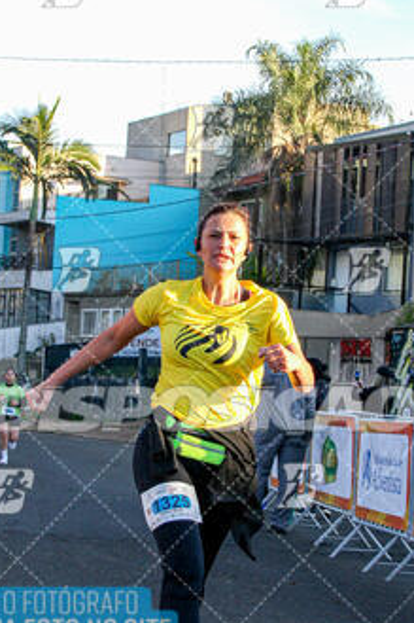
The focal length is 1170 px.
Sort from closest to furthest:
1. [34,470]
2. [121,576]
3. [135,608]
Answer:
[135,608] → [121,576] → [34,470]

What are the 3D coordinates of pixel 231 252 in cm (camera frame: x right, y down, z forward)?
(10, -23, 466)

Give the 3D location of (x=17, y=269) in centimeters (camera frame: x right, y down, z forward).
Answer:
(-1002, -221, 6221)

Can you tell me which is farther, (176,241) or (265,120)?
(176,241)

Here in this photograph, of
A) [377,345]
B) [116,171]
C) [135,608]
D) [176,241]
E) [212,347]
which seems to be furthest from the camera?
[116,171]

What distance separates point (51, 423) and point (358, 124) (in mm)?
14281

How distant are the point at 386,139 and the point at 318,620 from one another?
32.7m

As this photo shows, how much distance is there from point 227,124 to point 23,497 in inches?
1142

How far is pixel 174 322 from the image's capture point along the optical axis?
15.2ft

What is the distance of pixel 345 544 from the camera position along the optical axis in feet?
33.0

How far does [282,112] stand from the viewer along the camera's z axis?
130ft

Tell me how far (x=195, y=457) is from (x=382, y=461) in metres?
5.62

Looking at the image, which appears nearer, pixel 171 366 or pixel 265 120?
pixel 171 366

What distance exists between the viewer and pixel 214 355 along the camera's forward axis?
14.9ft

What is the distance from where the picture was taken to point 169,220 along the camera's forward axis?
51.8 metres

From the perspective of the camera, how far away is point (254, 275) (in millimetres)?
41529

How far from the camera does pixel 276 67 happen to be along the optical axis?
38.6 metres

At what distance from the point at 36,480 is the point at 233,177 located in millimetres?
26594

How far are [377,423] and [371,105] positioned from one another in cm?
3029

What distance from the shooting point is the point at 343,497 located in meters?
10.7

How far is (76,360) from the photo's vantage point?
15.6 ft

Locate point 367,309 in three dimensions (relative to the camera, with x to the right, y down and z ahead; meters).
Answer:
(5.36, -0.06, 39.20)

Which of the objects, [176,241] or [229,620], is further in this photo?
[176,241]
